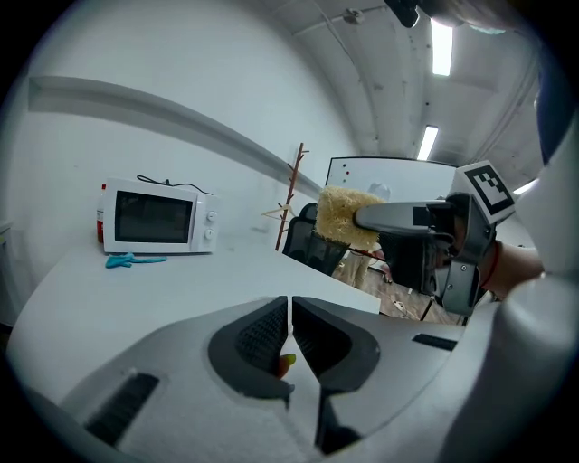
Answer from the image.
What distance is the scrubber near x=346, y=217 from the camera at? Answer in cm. 15.2
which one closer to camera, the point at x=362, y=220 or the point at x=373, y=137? point at x=362, y=220
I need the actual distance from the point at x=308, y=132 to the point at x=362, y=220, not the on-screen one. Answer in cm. 160.1
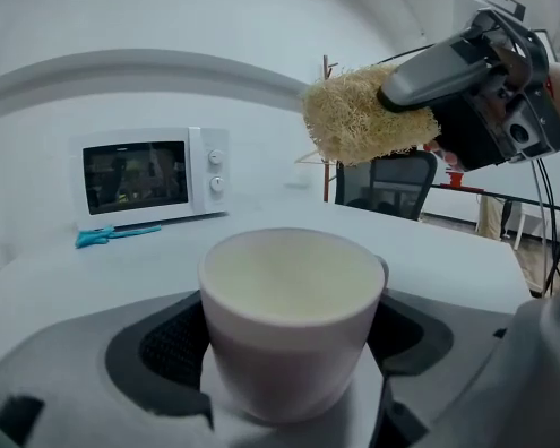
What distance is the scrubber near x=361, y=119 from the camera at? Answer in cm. 8.8
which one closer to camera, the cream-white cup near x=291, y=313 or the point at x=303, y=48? cream-white cup near x=291, y=313
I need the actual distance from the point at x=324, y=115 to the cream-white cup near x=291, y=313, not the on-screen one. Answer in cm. 11.4
